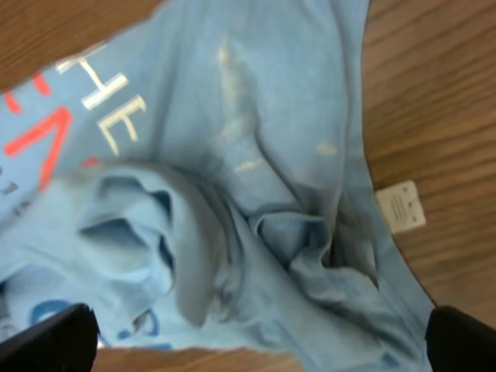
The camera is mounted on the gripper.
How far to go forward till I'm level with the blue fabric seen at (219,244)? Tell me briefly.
The blue fabric seen at (219,244) is 6.9 cm ahead.
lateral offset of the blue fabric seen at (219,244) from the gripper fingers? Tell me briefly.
Roughly 2.0 cm to the left for the blue fabric seen at (219,244).
